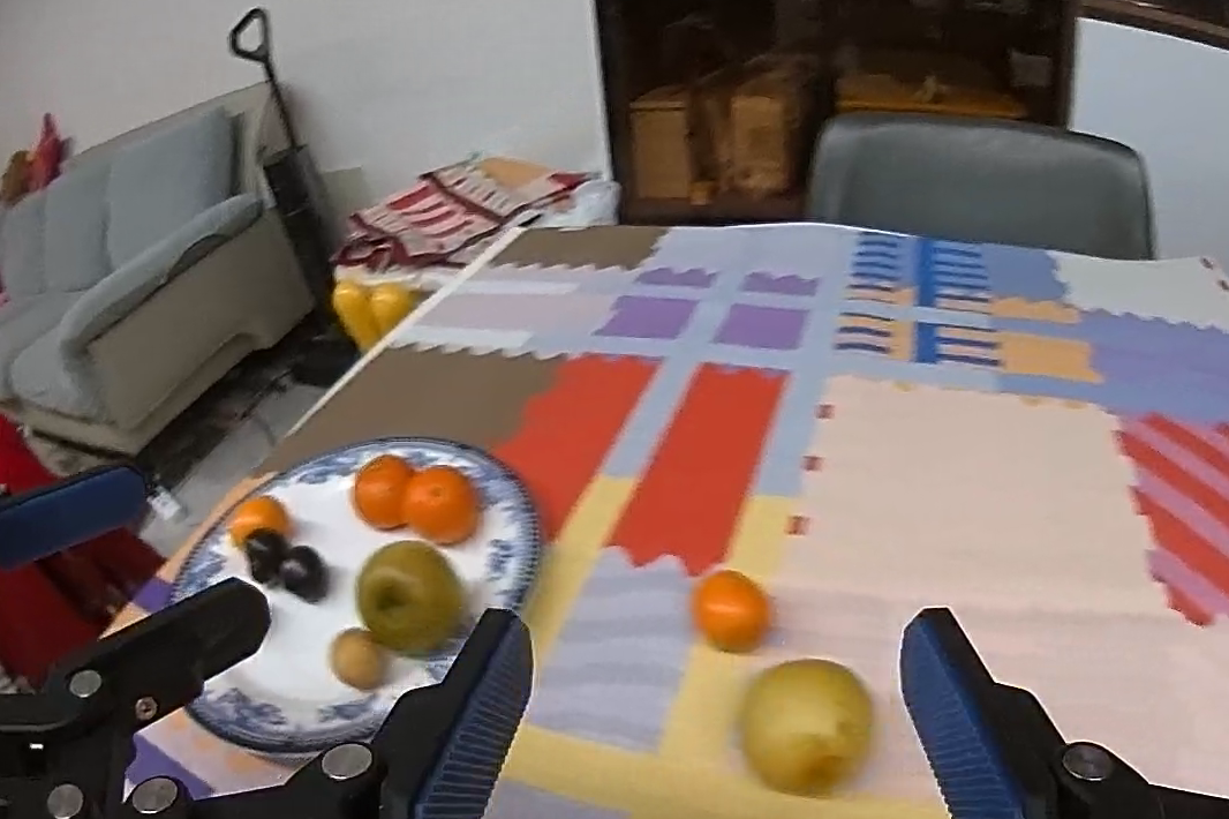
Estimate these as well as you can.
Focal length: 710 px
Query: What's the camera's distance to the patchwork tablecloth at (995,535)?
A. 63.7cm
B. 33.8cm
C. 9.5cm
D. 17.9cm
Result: B.
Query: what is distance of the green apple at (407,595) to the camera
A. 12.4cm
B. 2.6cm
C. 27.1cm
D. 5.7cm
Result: C.
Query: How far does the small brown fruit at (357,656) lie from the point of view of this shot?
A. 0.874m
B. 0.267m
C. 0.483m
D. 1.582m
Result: B.
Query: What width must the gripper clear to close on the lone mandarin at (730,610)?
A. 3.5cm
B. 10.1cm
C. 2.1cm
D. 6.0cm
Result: A.
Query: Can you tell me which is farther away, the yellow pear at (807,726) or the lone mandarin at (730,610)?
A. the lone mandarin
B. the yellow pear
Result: A.
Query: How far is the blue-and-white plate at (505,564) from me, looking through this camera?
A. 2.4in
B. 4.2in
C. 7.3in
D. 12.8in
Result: D.
